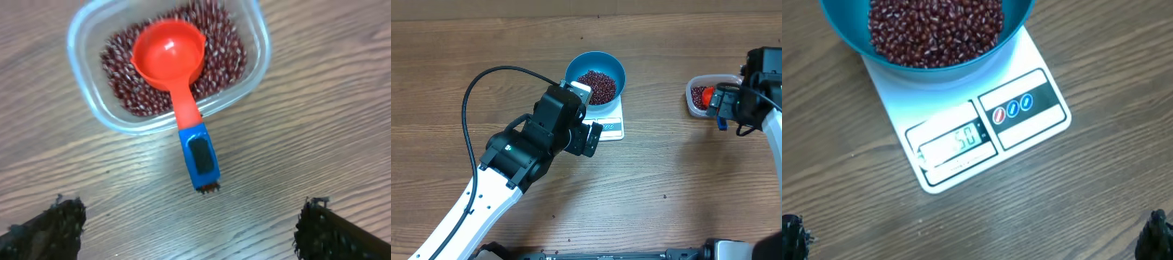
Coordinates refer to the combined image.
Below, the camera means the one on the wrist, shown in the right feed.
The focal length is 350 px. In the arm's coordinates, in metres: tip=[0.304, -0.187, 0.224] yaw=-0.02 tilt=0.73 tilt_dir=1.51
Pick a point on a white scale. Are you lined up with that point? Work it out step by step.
White scale: pixel (987, 133)
Going straight down, the gripper lands at: (964, 217)
Error right in the picture: about 0.020 m
Error up in the picture: about 0.074 m
Picture right, in the arm's axes = (cos(yaw), sin(yaw)) = (cos(-0.02), sin(-0.02)) = (1.000, -0.020)
Picture up, in the arm's axes = (-sin(yaw), cos(yaw)) = (0.020, 1.000)
Move = error right * picture right + error up * picture up = 0.020 * (1.000, -0.020) + 0.074 * (0.020, 1.000) = (0.021, 0.074) m
Goal = tip + move = (0.304, -0.187) + (0.021, 0.074) = (0.325, -0.113) m
Distance to move = sqrt(0.021^2 + 0.074^2) = 0.077 m
Lined up (within 0.02 m)? 0.077 >= 0.02, so no
